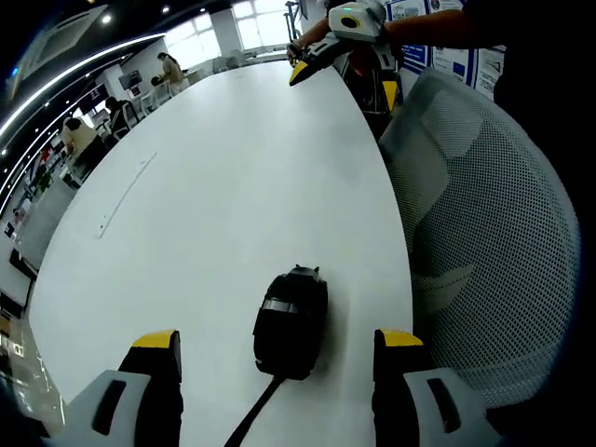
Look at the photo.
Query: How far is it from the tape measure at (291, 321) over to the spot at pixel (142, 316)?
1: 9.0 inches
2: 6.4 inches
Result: 1
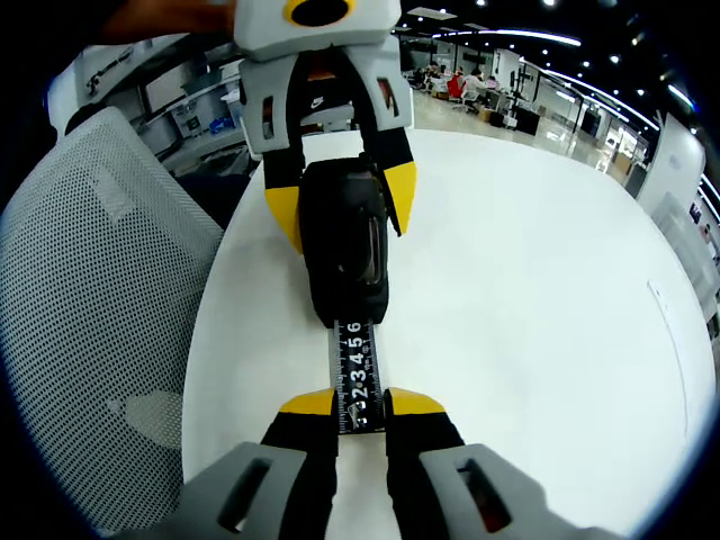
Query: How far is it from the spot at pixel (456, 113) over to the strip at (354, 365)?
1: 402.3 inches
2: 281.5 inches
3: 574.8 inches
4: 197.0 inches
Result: 4
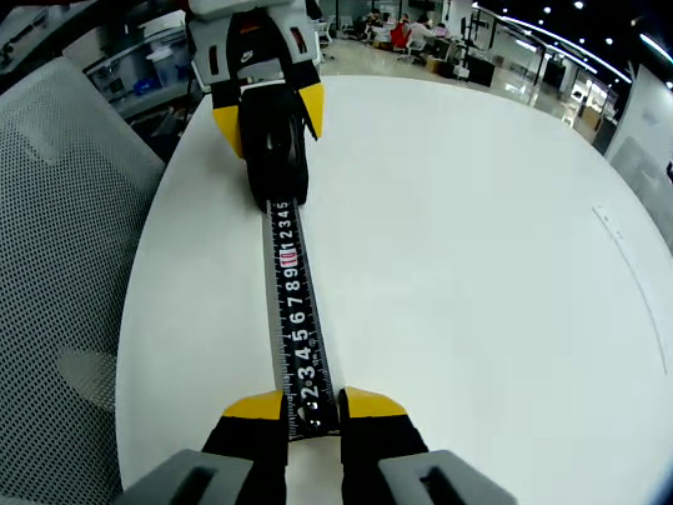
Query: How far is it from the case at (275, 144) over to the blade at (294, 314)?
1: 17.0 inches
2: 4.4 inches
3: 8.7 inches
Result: 2
